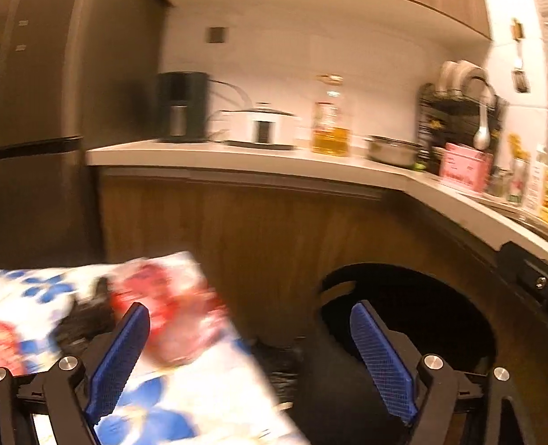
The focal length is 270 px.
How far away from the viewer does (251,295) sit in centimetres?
89.5

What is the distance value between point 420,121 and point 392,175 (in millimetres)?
741

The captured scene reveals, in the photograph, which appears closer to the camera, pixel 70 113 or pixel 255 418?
pixel 255 418

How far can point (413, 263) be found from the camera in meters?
0.69

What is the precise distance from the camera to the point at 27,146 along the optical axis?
1.870ft

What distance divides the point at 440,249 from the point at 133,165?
34.12 inches

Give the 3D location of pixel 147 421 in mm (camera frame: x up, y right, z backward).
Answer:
(-167, -102, -168)

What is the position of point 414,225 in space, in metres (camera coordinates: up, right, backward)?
(-0.004, 0.401, -0.711)

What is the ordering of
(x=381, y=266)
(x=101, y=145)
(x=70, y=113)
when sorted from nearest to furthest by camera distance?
1. (x=381, y=266)
2. (x=70, y=113)
3. (x=101, y=145)

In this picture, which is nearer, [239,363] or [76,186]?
[239,363]

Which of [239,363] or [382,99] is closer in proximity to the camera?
[239,363]

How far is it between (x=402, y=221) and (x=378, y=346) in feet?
2.58

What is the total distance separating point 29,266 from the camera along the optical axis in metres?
0.71

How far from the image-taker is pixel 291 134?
1.02 m

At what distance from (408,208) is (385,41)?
0.96 meters

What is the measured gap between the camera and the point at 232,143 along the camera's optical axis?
1.00m

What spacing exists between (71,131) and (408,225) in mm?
1025

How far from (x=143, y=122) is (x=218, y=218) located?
2.141ft

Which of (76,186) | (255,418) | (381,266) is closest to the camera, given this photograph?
(255,418)

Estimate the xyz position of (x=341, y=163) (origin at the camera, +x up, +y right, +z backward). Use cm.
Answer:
(16.8, 19.3, -75.9)

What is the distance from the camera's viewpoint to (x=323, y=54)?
1.13 m

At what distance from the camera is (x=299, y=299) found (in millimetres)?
902

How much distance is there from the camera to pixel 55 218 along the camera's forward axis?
65.5cm
